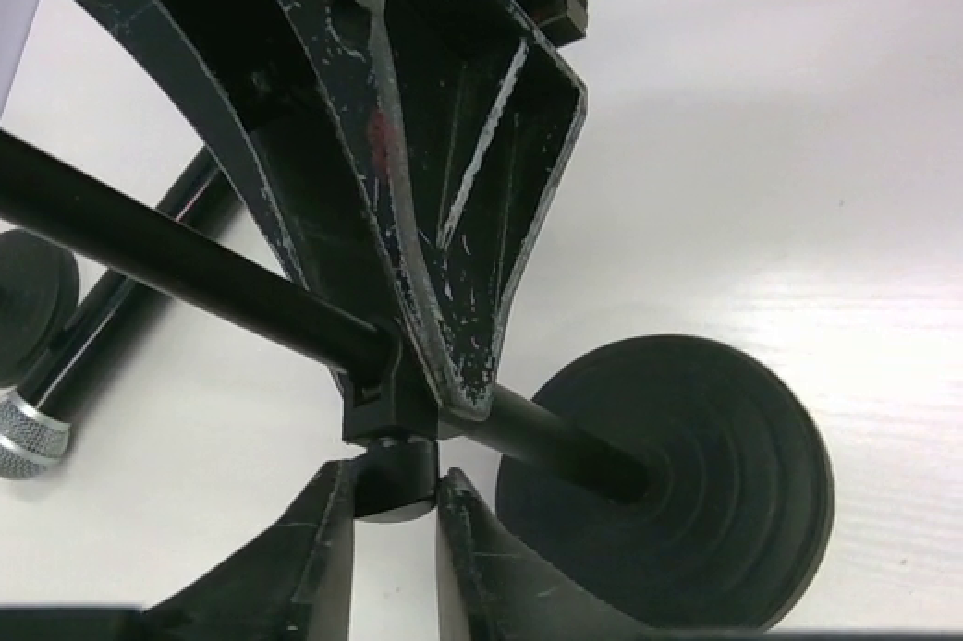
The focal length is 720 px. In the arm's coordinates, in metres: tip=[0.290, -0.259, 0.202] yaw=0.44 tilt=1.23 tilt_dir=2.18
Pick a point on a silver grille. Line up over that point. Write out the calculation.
Silver grille: pixel (19, 440)
Where the gripper would land: (392, 487)
Offset right in the image ≈ -0.286 m
Offset up in the image ≈ 0.069 m
Image right, in the arm's axes = (cos(yaw), sin(yaw)) = (cos(0.44), sin(0.44)) = (0.905, 0.426)
Image up, in the arm's axes = (-sin(yaw), cos(yaw)) = (-0.426, 0.905)
Move = offset right * image right + offset up * image up = -0.286 * (0.905, 0.426) + 0.069 * (-0.426, 0.905) = (-0.288, -0.059) m
Target = tip + move = (0.290, -0.259) + (-0.288, -0.059) = (0.002, -0.318) m
Length of the move = sqrt((-0.288)^2 + (-0.059)^2) = 0.294 m
Lined up already (within 0.02 m)? 0.294 >= 0.02, so no
